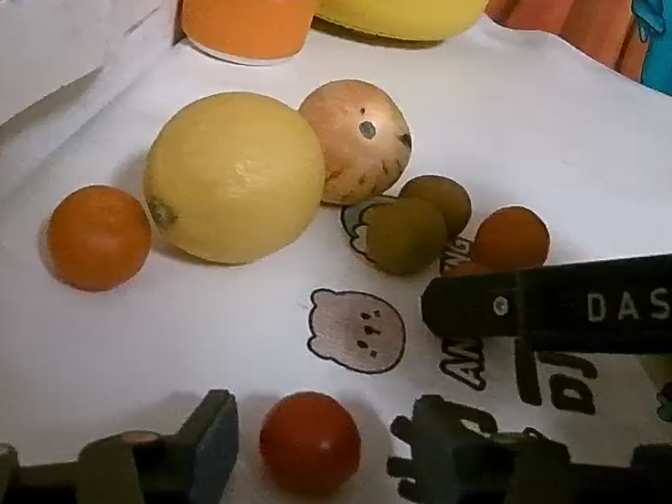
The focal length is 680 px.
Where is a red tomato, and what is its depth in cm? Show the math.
Location: (309, 442)
Endpoints: (259, 442), (360, 448)
Apparent size = sqrt((360 - 259)^2 + (448 - 442)^2) = 101 px
Actual size: about 2.4 cm
Distance = focal length * actual size / apparent size = 680 * 2.4 / 101 = 16.2 cm
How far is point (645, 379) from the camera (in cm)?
23.0
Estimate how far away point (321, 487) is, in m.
0.156
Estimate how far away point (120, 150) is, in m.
0.272
